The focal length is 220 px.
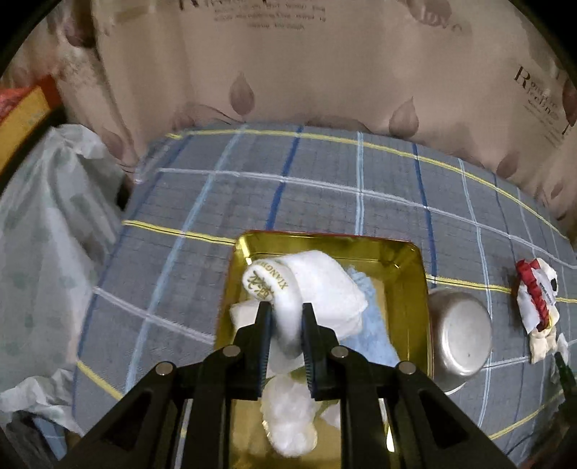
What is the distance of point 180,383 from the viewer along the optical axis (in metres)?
0.062

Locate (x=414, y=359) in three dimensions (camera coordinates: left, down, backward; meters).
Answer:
(-0.121, 0.103, -0.161)

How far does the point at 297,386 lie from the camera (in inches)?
5.60

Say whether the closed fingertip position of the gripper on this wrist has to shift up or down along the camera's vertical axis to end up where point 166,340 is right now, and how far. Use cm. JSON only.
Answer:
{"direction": "down", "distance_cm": 6.3}

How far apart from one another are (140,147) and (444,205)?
0.552 meters

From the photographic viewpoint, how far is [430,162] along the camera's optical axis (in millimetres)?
305

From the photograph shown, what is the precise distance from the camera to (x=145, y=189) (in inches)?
12.00

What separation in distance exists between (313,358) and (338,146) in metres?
0.335

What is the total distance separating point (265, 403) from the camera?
14.2cm

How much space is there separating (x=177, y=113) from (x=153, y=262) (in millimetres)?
316

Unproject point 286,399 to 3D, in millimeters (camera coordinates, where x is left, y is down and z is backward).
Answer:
(-2, 111, -136)

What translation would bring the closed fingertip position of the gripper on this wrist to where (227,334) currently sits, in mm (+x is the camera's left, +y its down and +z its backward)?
(47, 36, -39)

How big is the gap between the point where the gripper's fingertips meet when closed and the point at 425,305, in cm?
13.0

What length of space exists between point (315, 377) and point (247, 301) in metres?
0.136

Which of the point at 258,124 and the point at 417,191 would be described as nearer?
the point at 417,191

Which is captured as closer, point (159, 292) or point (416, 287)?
point (416, 287)

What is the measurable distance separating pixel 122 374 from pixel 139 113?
415mm

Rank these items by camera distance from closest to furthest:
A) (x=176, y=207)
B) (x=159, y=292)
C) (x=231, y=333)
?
1. (x=231, y=333)
2. (x=159, y=292)
3. (x=176, y=207)

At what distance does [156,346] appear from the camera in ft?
0.629

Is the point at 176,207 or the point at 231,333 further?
the point at 176,207

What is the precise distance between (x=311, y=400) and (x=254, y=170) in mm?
290

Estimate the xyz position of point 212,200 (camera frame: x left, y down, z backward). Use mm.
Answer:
(96, -64, -282)

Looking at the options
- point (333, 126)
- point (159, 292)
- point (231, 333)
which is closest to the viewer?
point (231, 333)

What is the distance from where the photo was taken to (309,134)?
1.122ft

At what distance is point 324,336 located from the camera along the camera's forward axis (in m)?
0.088

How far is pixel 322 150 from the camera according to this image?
12.64 inches

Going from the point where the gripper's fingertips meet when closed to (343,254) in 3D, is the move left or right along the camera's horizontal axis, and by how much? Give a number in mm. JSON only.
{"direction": "right", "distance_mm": 59}
